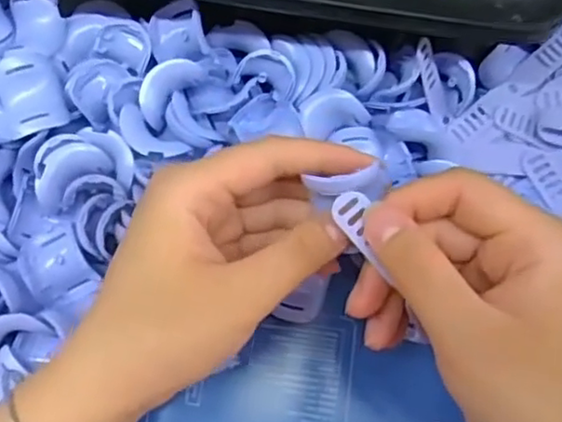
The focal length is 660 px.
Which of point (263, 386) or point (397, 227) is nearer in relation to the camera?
point (397, 227)

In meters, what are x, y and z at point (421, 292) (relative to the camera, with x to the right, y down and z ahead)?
(0.047, 0.027, 0.228)

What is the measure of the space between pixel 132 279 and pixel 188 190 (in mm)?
37

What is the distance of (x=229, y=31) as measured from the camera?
13.11 inches

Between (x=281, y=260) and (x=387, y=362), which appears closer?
(x=281, y=260)

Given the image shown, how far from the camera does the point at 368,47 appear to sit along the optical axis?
329 mm

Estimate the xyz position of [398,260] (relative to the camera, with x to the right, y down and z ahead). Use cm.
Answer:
(4.0, 1.7, 23.0)

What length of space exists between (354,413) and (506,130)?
0.161 m

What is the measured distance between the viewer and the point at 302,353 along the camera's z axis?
323 millimetres

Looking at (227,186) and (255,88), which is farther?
(255,88)

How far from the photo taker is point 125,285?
0.235 metres

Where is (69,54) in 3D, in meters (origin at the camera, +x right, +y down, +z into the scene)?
(-0.106, -0.078, 0.323)

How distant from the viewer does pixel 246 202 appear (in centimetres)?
27.0

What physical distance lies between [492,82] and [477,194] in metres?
0.131

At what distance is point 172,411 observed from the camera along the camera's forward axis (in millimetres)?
315

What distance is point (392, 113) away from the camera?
1.082ft

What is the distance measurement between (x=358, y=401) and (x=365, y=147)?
122 mm

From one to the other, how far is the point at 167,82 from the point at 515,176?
0.180 m

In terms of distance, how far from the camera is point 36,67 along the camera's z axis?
0.306 m

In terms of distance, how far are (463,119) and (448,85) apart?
0.020m

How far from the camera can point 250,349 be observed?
0.324 metres
